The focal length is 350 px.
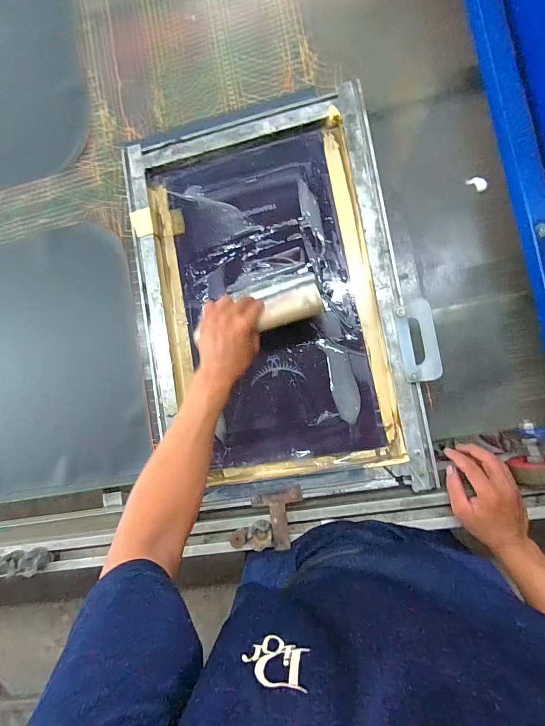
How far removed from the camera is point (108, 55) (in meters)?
0.67

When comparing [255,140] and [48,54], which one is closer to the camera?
[255,140]

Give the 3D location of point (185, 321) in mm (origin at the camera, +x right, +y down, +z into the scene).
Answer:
(-157, -76, 633)

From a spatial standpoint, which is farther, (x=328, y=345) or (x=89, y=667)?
(x=328, y=345)

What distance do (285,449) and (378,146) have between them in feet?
1.73

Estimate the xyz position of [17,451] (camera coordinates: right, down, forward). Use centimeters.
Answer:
(-48.6, 16.9, 66.5)

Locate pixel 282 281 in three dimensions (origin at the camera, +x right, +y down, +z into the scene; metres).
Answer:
(0.016, -0.137, 0.590)

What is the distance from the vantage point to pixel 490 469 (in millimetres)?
473

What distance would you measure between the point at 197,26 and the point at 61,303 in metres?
0.57

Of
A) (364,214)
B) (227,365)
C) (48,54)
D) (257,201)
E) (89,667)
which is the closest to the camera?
(89,667)

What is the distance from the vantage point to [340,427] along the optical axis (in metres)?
0.57

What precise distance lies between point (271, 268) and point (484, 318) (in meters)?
0.35

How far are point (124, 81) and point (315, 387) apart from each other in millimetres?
680

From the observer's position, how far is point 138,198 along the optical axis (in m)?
0.61

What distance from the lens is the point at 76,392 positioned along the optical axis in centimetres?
66.1

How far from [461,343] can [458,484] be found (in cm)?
21.5

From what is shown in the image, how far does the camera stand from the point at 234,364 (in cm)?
46.2

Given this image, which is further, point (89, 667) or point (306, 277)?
point (306, 277)

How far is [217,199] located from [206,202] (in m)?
0.02

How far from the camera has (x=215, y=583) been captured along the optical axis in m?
0.56

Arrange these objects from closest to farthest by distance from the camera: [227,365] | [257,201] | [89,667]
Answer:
[89,667], [227,365], [257,201]

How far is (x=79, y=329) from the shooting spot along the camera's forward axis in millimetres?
658

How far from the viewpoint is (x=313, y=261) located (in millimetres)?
586
